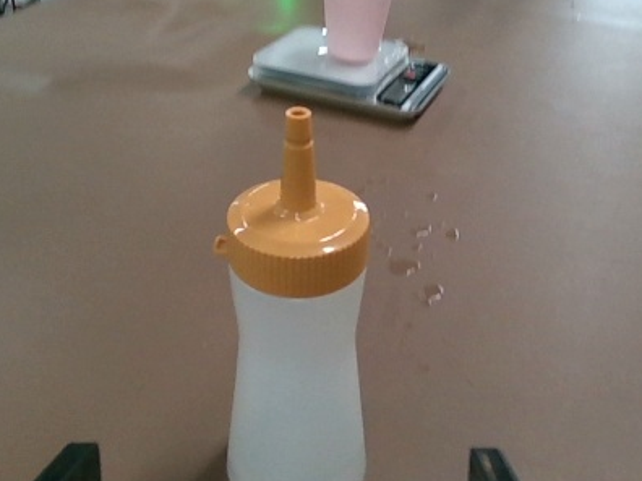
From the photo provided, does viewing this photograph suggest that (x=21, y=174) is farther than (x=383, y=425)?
Yes

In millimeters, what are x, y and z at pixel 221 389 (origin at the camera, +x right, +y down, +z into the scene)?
(-58, 87, 369)

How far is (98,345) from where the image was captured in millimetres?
392

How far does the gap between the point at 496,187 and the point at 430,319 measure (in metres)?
0.193

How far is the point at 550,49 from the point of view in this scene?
34.11 inches

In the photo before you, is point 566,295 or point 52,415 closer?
point 52,415

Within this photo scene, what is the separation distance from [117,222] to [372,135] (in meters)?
0.267

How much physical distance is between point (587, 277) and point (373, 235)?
0.163m

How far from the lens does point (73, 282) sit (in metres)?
0.438

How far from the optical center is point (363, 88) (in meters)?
0.649

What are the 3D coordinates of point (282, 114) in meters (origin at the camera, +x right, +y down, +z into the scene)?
(-0.040, -0.134, 0.665)

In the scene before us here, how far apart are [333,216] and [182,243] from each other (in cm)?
27.1

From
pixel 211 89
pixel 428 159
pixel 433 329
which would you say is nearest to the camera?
pixel 433 329

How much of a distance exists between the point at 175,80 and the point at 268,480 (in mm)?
544

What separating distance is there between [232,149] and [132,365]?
27.3 cm

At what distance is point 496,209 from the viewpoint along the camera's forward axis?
53.1 cm

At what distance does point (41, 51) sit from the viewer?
30.86 inches

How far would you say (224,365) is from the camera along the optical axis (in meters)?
0.384

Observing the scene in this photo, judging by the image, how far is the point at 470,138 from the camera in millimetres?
636

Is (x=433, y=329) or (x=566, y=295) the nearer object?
(x=433, y=329)

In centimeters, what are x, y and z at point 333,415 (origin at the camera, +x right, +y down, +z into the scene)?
(0.5, 7.7, 27.8)

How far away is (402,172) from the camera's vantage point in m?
0.576

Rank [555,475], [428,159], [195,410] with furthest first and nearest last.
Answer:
[428,159], [195,410], [555,475]
